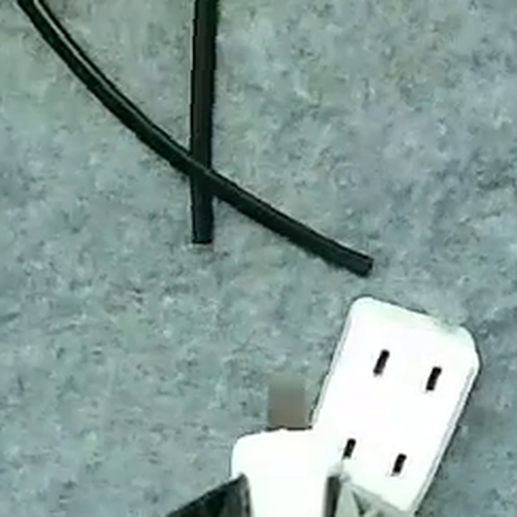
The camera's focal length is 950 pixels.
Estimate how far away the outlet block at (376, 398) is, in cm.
21.0
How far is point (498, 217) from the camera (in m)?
0.218
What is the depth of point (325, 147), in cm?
21.4
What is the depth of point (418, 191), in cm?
21.6
